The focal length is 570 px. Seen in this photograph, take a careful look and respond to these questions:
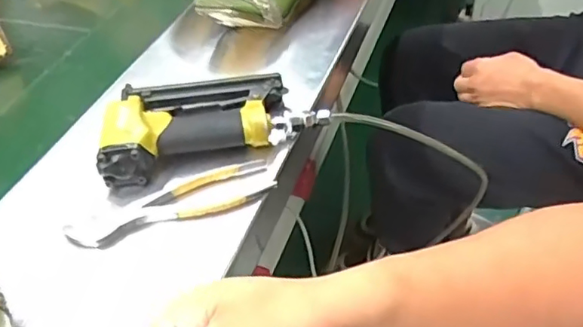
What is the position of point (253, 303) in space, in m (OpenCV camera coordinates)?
(-0.019, 0.069, 0.282)

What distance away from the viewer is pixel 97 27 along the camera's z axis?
3.623 feet

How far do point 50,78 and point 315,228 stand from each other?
0.540m

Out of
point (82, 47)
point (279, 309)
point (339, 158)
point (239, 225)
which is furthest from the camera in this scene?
point (339, 158)

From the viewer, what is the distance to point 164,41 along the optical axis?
751 millimetres

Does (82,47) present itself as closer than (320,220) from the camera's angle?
Yes

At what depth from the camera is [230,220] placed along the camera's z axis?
0.552 metres

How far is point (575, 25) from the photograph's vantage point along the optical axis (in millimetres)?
1029

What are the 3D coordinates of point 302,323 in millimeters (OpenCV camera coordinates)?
(5, 78, 278)

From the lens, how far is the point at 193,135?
588 millimetres

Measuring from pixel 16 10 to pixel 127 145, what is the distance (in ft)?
2.495

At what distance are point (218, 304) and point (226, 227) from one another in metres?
0.270

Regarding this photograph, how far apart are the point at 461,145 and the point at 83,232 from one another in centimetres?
56.8

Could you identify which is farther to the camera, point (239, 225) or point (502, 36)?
point (502, 36)

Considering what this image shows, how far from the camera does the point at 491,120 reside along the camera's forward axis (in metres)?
0.874

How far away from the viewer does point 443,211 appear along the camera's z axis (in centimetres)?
97.4

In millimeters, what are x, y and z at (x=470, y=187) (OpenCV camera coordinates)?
(267, 37, 859)

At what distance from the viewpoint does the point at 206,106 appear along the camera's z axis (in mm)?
645

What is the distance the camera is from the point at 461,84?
0.942 metres

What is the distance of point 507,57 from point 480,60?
4.2cm

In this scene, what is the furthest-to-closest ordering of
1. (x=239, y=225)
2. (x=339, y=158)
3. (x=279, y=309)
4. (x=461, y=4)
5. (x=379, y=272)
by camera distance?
(x=461, y=4)
(x=339, y=158)
(x=239, y=225)
(x=379, y=272)
(x=279, y=309)

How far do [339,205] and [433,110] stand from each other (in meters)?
0.268

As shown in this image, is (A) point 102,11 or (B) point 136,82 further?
(A) point 102,11
